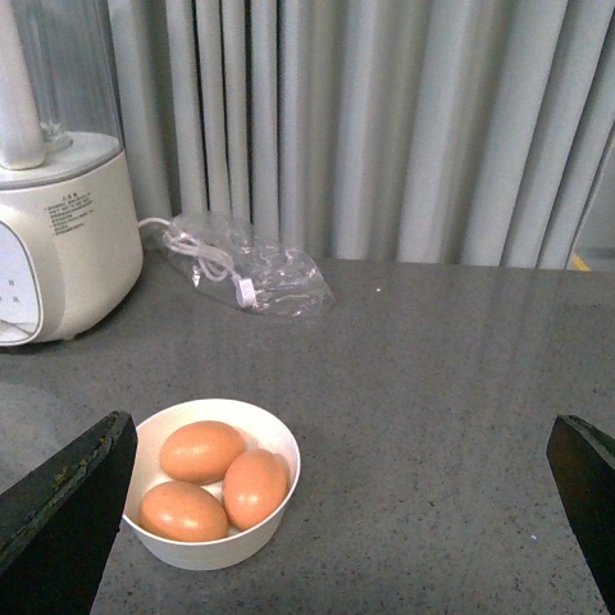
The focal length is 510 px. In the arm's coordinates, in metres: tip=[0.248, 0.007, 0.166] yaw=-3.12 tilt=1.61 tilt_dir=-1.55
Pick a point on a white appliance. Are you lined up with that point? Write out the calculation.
White appliance: at (10, 236)
Going straight down, the gripper lands: below the image
Offset right in the image ≈ -0.241 m
Offset up in the image ≈ 0.320 m
Image right, in the arm's axes = (cos(yaw), sin(yaw)) = (cos(-3.12), sin(-3.12)) = (-1.000, -0.022)
Image up, in the arm's axes = (-sin(yaw), cos(yaw)) = (0.022, -1.000)
Move = offset right × image right + offset up × image up = -0.241 × (-1.000, -0.022) + 0.320 × (0.022, -1.000) = (0.248, -0.315) m
Target = tip + move = (0.248, 0.007) + (0.248, -0.315) = (0.496, -0.308) m
Distance to move = √(0.248² + (-0.315)²) = 0.401 m
Lined up (within 0.02 m)? 0.401 ≥ 0.02, so no
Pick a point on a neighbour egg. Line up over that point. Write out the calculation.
Neighbour egg: at (255, 483)
Going straight down, the gripper lands: below the image
Offset right in the image ≈ -0.034 m
Offset up in the image ≈ 0.153 m
Image right, in the arm's axes = (cos(yaw), sin(yaw)) = (cos(-3.12), sin(-3.12)) = (-1.000, -0.022)
Image up, in the arm's axes = (-sin(yaw), cos(yaw)) = (0.022, -1.000)
Move = offset right × image right + offset up × image up = -0.034 × (-1.000, -0.022) + 0.153 × (0.022, -1.000) = (0.037, -0.152) m
Target = tip + move = (0.248, 0.007) + (0.037, -0.152) = (0.285, -0.145) m
Distance to move = √(0.037² + (-0.152)²) = 0.156 m
Already lined up (within 0.02 m)? 0.156 ≥ 0.02, so no
